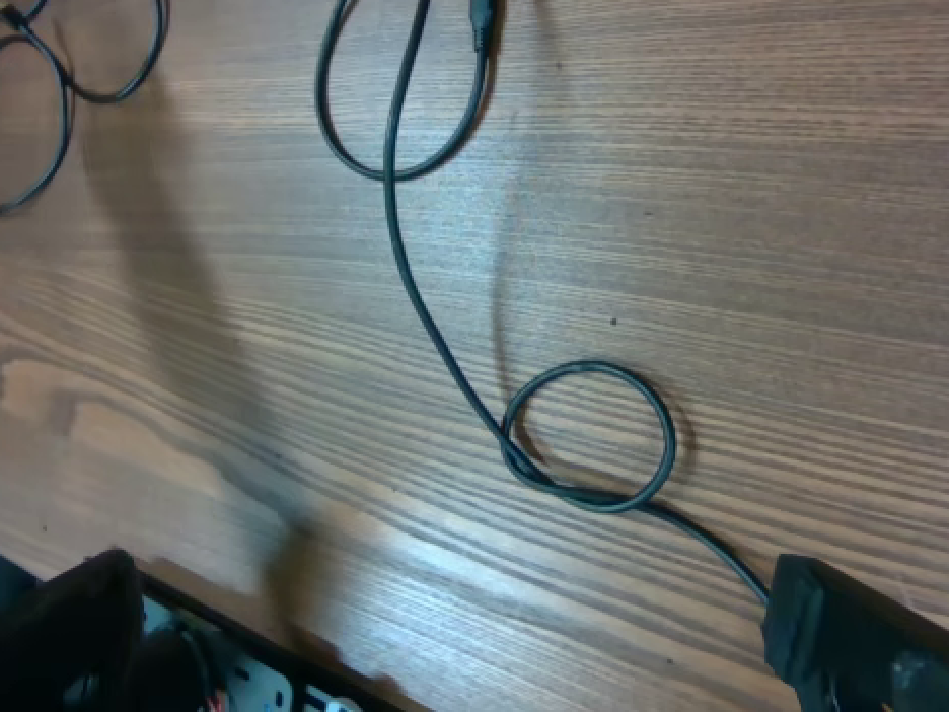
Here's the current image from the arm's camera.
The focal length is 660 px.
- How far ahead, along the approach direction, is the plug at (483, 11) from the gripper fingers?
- 13.2 inches
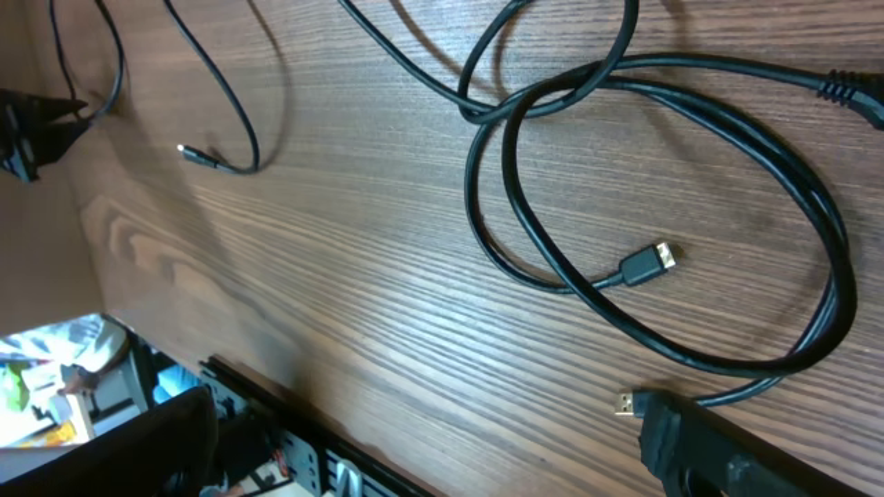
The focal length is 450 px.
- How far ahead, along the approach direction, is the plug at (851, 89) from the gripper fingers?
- 3.9 inches
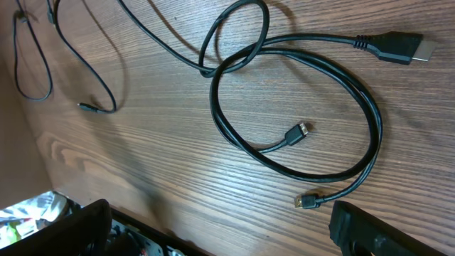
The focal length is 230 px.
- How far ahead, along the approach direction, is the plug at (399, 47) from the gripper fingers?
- 4.1 inches
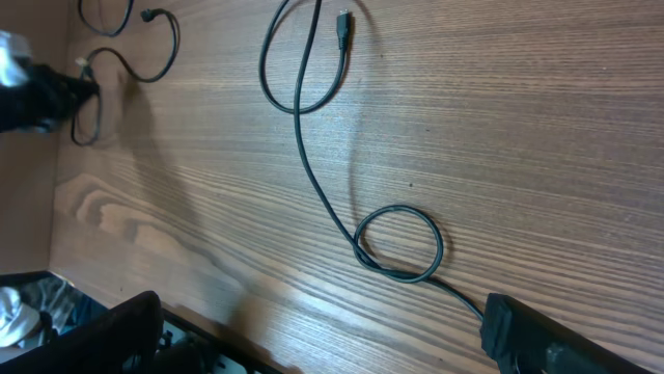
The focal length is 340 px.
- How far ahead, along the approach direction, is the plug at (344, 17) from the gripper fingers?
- 13.5 inches
